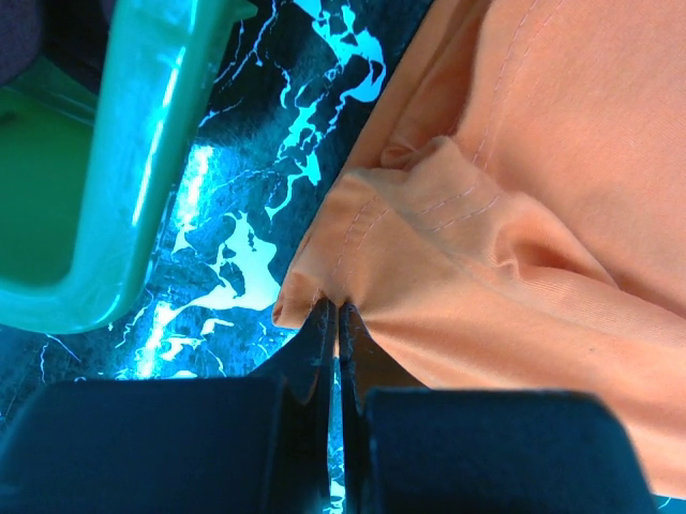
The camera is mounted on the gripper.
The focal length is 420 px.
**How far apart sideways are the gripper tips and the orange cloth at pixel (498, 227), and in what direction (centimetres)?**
4.8 centimetres to the right

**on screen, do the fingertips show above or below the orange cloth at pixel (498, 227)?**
below

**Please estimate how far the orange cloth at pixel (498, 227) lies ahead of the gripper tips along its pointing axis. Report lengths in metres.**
0.006 metres

